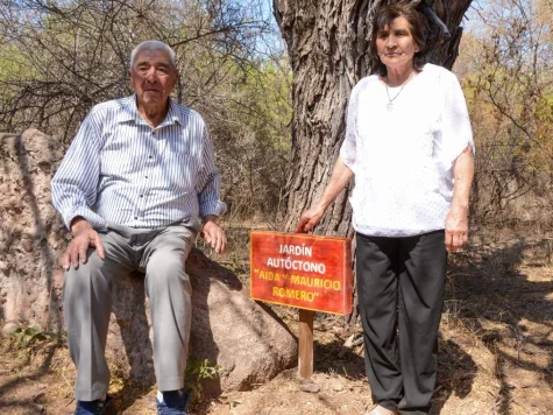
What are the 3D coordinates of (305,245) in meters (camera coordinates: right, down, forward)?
(0.14, 0.18, 2.99)

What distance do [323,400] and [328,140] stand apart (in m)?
1.46

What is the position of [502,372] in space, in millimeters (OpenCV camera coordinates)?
(1257, 917, 3407)

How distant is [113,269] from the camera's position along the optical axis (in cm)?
287

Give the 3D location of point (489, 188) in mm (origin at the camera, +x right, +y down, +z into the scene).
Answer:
(2499, -225, 7146)

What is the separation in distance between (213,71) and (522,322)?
3.87 m

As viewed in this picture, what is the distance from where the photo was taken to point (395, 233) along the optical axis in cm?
257

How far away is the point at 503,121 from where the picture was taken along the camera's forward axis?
285 inches

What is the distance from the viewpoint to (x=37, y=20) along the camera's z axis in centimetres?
587

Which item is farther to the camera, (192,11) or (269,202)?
(269,202)

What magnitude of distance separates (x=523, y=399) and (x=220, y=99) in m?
4.46

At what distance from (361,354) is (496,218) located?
4150mm

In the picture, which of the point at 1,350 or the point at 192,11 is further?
the point at 192,11

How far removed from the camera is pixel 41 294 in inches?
145

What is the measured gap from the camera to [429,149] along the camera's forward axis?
99.5 inches

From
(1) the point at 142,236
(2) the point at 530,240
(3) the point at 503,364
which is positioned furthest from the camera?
(2) the point at 530,240

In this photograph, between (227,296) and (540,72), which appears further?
(540,72)

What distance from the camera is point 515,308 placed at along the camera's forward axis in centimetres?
451

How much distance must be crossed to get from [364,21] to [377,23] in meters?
0.74

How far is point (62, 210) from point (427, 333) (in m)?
1.74

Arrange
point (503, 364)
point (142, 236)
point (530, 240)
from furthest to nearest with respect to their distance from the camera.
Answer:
point (530, 240), point (503, 364), point (142, 236)

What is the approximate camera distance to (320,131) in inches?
143

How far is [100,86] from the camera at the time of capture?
5.34 metres
